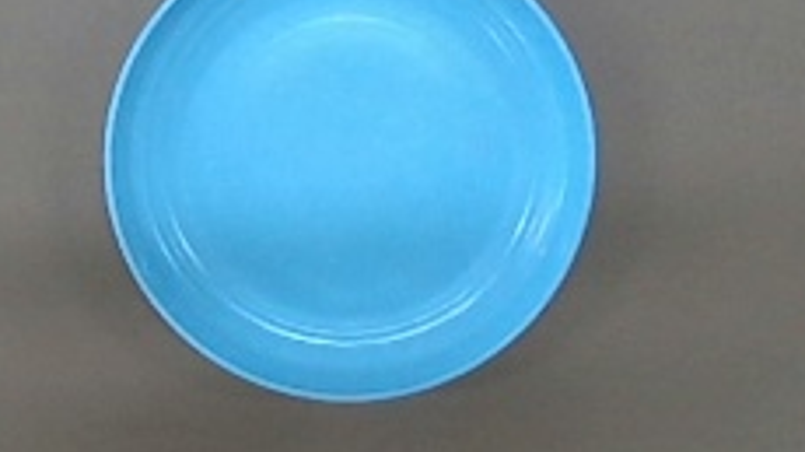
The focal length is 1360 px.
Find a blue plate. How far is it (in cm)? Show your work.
Location: (351, 159)
Edges: (103, 161), (596, 161)
Span in the image = 596 - 103 = 493 px
Actual span ≈ 19.9 cm
Distance from the camera = focal length × actual span / span in the image = 1360 × 19.9 / 493 = 54.9 cm
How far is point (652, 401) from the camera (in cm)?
59.0
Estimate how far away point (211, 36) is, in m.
0.551
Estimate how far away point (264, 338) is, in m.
0.571
